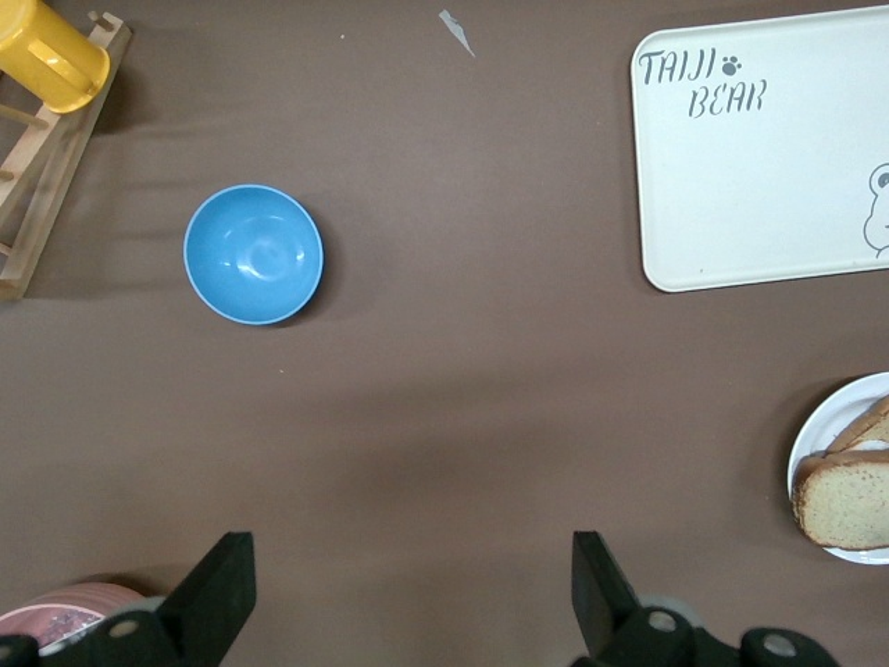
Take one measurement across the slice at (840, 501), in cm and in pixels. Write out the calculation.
True size ~ 10.0 cm
Opposite edges: (840, 453), (840, 546)
Size in pixels = 546 - 453 = 93 px
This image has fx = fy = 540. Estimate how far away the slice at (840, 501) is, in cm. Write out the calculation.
Distance from the camera = focal length * true size / size in pixels = 540 * 10.0 / 93 = 58.1 cm
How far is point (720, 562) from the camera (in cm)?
62.3
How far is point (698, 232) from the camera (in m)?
0.57
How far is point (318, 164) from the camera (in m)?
0.56
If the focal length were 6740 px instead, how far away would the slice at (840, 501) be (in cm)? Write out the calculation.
Distance from the camera = focal length * true size / size in pixels = 6740 * 10.0 / 93 = 724.7 cm
